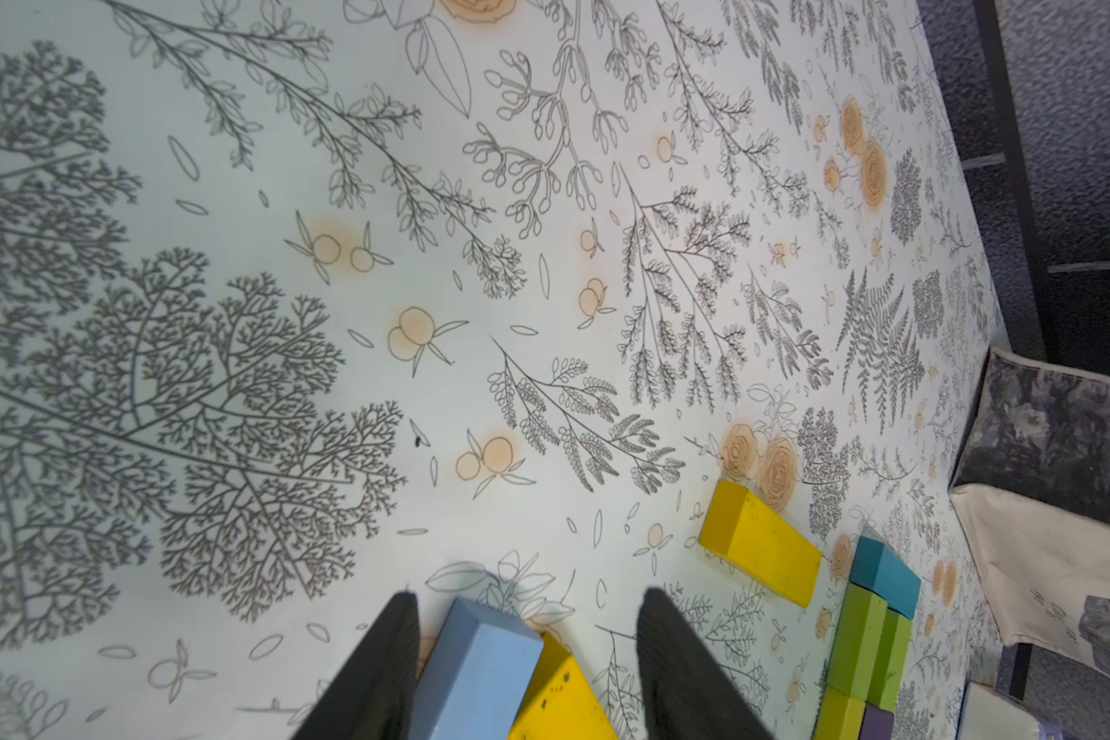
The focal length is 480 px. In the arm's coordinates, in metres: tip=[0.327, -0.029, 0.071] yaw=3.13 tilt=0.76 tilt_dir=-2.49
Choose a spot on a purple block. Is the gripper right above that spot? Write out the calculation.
Purple block: pixel (874, 729)
Where the gripper would land: (409, 524)
Error right in the picture ≈ 0.315 m
Error up in the picture ≈ -0.197 m
Picture right, in the arm's axes = (cos(yaw), sin(yaw)) = (cos(3.13), sin(3.13)) = (-1.000, 0.012)
Picture up, in the arm's axes = (-sin(yaw), cos(yaw)) = (-0.012, -1.000)
Move = error right × picture right + error up × picture up = 0.315 × (-1.000, 0.012) + (-0.197) × (-0.012, -1.000) = (-0.313, 0.201) m
Target = tip + move = (0.327, -0.029) + (-0.313, 0.201) = (0.014, 0.172) m
Length of the move = √((-0.313)² + 0.201²) = 0.372 m
Lined up (within 0.02 m)? 0.372 ≥ 0.02, so no
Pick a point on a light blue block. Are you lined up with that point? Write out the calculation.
Light blue block: pixel (473, 687)
Where the gripper would land: (409, 524)
Error right in the picture ≈ 0.014 m
Error up in the picture ≈ -0.044 m
Picture right, in the arm's axes = (cos(yaw), sin(yaw)) = (cos(3.13), sin(3.13)) = (-1.000, 0.012)
Picture up, in the arm's axes = (-sin(yaw), cos(yaw)) = (-0.012, -1.000)
Move = error right × picture right + error up × picture up = 0.014 × (-1.000, 0.012) + (-0.044) × (-0.012, -1.000) = (-0.013, 0.044) m
Target = tip + move = (0.327, -0.029) + (-0.013, 0.044) = (0.314, 0.015) m
Length of the move = √((-0.013)² + 0.044²) = 0.046 m
Lined up (within 0.02 m)? 0.046 ≥ 0.02, so no
